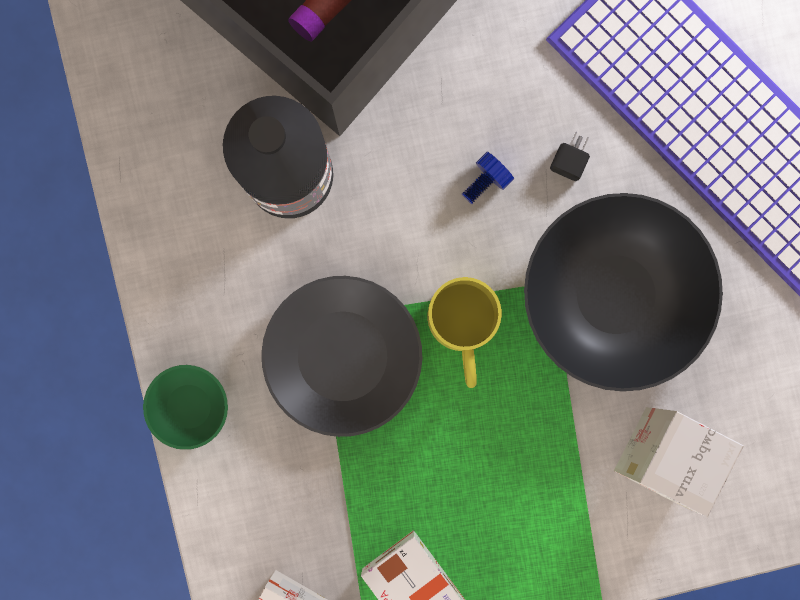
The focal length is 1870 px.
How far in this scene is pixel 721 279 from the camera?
5.869 ft

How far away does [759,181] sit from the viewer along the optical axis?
6.045 ft

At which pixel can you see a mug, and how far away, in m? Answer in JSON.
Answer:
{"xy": [464, 319], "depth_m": 1.848}

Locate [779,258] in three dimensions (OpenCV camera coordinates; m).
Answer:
(0.373, -0.041, 1.840)

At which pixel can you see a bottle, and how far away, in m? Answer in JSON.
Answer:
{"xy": [279, 156], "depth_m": 1.578}

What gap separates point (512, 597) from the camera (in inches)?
72.49

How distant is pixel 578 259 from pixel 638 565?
0.307 metres

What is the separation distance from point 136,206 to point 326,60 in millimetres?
238

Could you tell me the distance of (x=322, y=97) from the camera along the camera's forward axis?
1.648 meters

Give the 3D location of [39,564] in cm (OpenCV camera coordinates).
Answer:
(-52.2, 38.3, 270.9)

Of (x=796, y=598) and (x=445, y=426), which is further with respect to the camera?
(x=796, y=598)

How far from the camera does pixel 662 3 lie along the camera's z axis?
72.83 inches

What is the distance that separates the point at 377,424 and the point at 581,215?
11.18 inches

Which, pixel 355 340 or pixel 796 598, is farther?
pixel 796 598

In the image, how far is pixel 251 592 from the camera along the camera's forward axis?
1844mm

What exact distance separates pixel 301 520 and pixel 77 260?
3.263 feet

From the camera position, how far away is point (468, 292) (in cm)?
184.9

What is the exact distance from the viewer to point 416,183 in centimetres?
186.0
